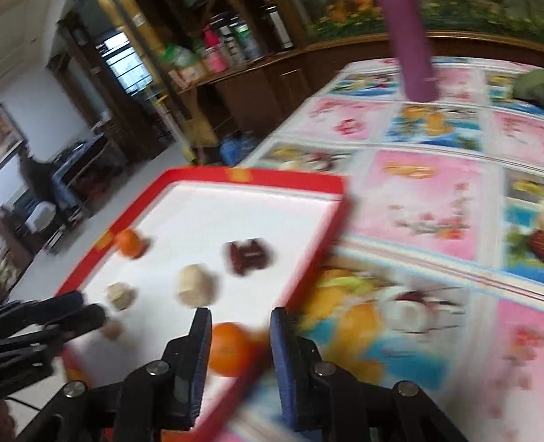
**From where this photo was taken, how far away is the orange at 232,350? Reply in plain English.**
Around 14.4 centimeters.

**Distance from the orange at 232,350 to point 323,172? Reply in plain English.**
They're about 21.5 centimeters apart.

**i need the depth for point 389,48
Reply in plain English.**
Somewhere near 98.5 centimeters.

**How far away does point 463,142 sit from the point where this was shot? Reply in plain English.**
About 24.8 centimeters from the camera.

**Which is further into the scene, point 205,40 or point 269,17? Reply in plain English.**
Point 205,40, it's more distant.

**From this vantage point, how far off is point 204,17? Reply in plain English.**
Estimated at 160.1 centimeters.

